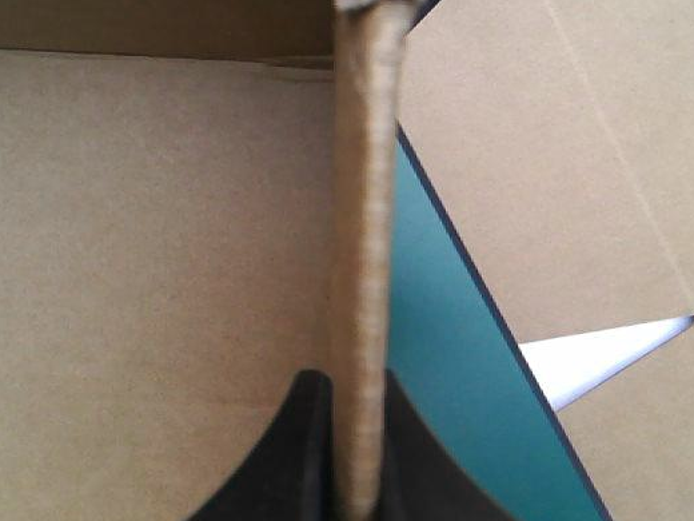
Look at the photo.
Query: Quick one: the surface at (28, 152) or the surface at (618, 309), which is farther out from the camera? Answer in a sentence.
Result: The farther one is the surface at (618, 309).
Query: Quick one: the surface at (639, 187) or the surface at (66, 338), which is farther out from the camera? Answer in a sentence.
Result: The farther one is the surface at (639, 187).
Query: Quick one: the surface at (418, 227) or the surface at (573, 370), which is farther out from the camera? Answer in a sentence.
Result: The farther one is the surface at (573, 370).
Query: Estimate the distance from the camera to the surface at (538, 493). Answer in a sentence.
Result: The depth is 0.21 meters.
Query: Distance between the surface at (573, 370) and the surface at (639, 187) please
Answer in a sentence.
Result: They're about 0.08 meters apart.
